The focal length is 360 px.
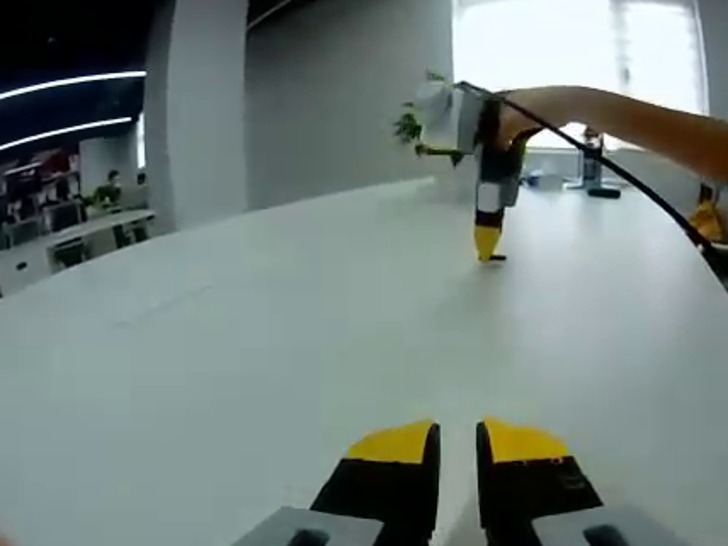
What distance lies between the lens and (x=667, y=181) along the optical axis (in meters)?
1.565

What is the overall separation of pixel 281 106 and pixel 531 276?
3192 mm

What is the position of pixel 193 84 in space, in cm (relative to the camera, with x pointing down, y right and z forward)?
(-136.0, -138.0, 224.4)

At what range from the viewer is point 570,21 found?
63.54 inches

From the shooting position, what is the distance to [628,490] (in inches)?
4.05

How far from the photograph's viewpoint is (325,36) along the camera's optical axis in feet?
8.315

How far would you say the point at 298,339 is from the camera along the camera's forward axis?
28.8 centimetres

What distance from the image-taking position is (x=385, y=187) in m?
1.337

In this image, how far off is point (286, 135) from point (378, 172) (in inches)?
41.50

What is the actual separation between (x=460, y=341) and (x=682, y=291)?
0.810ft

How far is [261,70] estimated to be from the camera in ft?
9.952

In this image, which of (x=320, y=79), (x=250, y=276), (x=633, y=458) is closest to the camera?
(x=633, y=458)

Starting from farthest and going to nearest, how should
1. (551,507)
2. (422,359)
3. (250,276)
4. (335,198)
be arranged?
(335,198)
(250,276)
(422,359)
(551,507)

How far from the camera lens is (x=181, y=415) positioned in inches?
7.89

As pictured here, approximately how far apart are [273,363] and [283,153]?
3.173 m

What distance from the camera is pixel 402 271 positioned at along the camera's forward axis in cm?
42.0

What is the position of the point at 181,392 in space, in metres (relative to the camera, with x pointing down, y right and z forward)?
(0.084, -0.135, 0.226)

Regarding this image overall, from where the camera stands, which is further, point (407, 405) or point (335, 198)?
point (335, 198)

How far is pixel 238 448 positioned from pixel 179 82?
2817mm

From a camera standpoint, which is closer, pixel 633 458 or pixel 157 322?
pixel 633 458

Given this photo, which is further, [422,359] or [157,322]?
[157,322]

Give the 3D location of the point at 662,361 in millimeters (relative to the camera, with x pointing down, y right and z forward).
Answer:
(64, 194, 174)

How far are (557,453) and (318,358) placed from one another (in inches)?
7.89
